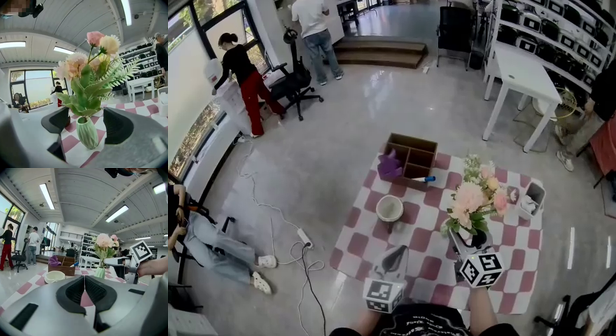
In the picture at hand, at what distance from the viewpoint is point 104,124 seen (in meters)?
0.190

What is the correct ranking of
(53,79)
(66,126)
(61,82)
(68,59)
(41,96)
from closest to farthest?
(68,59) → (66,126) → (41,96) → (53,79) → (61,82)

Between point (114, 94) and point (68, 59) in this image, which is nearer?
point (68, 59)

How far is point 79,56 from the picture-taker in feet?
0.331

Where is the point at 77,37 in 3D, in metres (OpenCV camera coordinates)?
(-0.269, -1.853, 1.530)

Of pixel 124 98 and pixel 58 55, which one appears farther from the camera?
pixel 58 55

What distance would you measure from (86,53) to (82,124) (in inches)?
115.80

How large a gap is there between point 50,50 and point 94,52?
241.6 cm

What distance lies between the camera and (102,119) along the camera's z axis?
9.35 inches

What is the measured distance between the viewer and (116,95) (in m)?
2.435

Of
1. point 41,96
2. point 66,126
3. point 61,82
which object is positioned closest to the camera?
point 66,126

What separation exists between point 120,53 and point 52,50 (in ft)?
10.551

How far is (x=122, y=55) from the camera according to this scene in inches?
67.15

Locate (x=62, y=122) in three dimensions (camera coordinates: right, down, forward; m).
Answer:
(-0.035, 0.061, 0.064)

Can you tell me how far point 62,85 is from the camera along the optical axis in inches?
136.17

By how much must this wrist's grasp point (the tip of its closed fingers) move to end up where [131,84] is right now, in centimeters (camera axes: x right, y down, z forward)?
(111.8, -3.9, 77.6)

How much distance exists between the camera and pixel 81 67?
0.104 m

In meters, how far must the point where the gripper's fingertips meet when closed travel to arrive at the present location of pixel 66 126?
0.248

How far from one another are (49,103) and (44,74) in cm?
181.4

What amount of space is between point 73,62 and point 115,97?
2.769 metres

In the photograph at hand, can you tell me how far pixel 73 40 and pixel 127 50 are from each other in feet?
8.216

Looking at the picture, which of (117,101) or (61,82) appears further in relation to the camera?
(61,82)

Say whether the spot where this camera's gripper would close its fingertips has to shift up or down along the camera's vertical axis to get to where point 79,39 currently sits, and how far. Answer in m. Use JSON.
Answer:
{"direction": "up", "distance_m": 1.918}

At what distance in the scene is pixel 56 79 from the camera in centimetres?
314.3

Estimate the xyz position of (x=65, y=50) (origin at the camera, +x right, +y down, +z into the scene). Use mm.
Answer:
(-743, -1327, 1673)

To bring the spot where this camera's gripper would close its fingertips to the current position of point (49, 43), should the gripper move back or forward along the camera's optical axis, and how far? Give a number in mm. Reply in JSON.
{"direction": "forward", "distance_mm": 1253}

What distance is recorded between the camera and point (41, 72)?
8.235 feet
